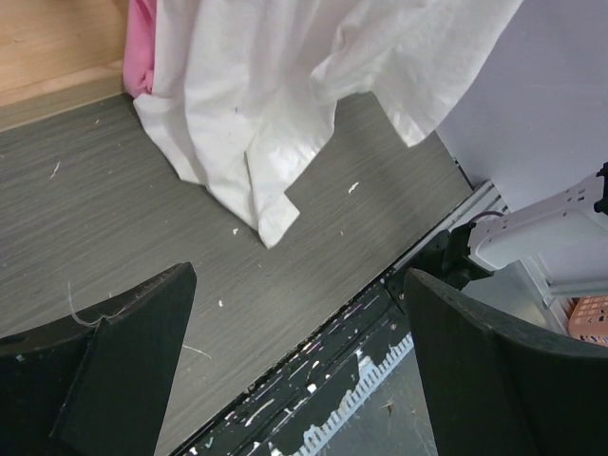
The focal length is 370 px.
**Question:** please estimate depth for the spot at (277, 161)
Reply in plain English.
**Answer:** The distance from the camera to the spot at (277, 161) is 564mm.

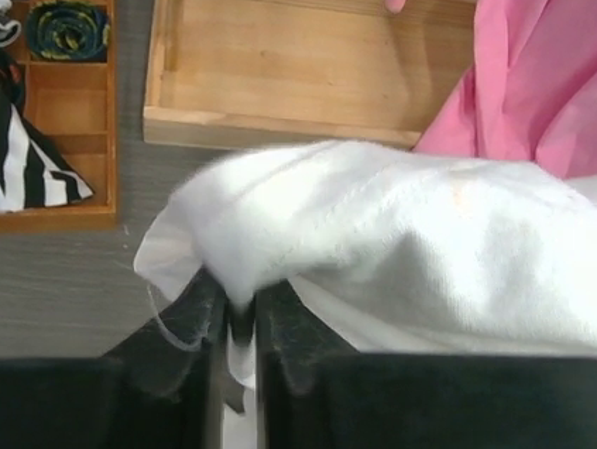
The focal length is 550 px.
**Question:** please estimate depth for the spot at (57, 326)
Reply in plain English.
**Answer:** The distance from the camera to the spot at (57, 326) is 517mm.

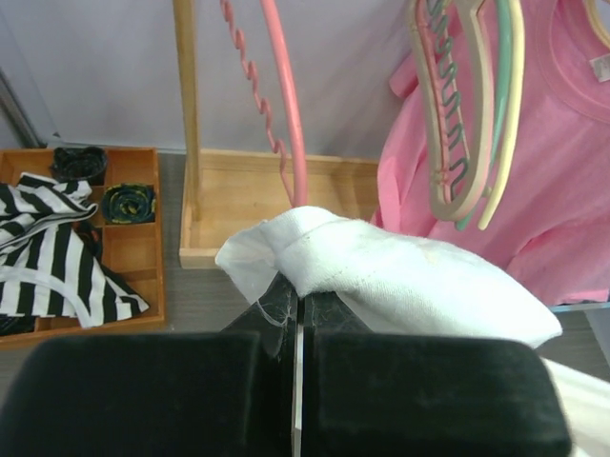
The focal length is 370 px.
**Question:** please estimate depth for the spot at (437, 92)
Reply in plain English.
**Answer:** The distance from the camera to the spot at (437, 92) is 456mm.

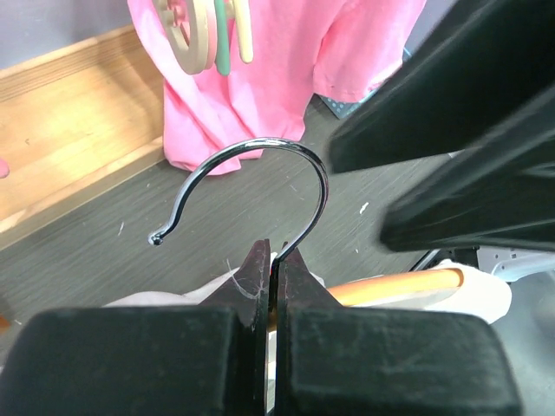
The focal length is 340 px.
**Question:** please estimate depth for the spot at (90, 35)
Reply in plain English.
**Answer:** The distance from the camera to the spot at (90, 35) is 638mm.

